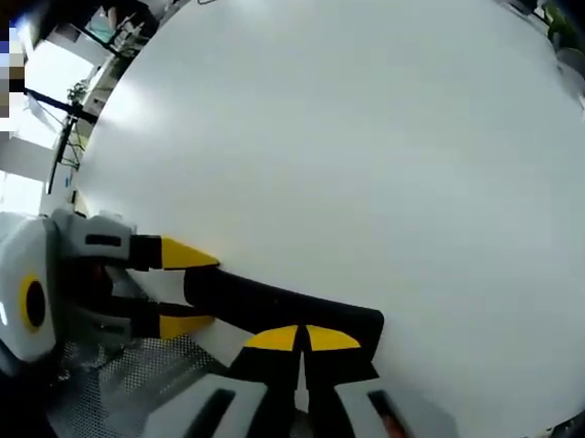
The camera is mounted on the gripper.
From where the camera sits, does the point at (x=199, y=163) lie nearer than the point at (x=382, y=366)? No
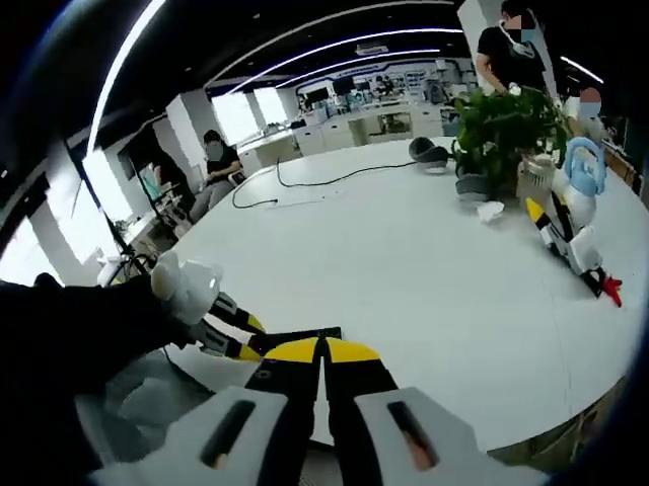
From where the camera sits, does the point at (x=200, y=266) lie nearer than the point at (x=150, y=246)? Yes
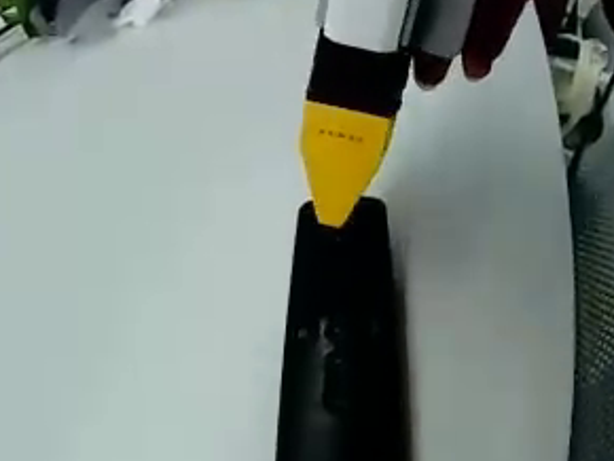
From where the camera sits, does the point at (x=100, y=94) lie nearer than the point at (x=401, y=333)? No
